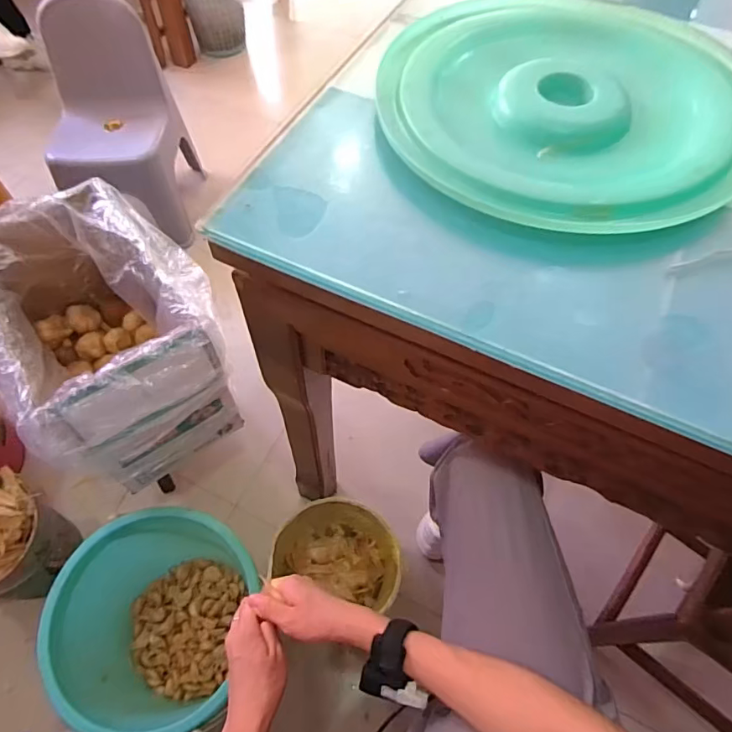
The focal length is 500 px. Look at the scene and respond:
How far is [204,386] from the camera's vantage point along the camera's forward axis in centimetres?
75.9

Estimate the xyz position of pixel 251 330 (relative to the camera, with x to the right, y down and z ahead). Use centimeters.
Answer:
(-13.0, -3.8, 57.0)

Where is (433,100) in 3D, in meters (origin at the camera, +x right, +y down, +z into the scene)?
(0.065, -0.260, 0.521)

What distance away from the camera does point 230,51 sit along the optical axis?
1993 millimetres

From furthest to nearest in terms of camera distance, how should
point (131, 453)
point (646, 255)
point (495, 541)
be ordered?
point (131, 453), point (495, 541), point (646, 255)

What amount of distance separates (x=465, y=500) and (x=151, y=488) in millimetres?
781

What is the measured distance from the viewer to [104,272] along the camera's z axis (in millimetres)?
782

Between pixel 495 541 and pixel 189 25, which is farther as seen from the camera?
pixel 189 25

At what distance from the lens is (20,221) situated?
79.2 cm

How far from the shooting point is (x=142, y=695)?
0.81 metres

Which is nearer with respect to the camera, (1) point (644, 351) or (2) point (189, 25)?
(1) point (644, 351)

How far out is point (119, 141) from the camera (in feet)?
4.22

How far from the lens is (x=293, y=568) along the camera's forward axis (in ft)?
2.88

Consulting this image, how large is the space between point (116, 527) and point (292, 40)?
90.45 inches

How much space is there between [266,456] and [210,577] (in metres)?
0.31

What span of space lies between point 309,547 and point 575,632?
0.53 meters

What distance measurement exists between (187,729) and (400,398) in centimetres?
55.2

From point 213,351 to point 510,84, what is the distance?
49.9cm

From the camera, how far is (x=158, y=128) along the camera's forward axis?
4.273 feet

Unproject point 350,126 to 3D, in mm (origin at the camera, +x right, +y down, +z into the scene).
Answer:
(-17, -240, 526)

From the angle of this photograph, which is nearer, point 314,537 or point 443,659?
point 443,659

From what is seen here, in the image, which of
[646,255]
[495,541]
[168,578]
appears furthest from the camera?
[168,578]

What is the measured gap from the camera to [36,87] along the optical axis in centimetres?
190.7
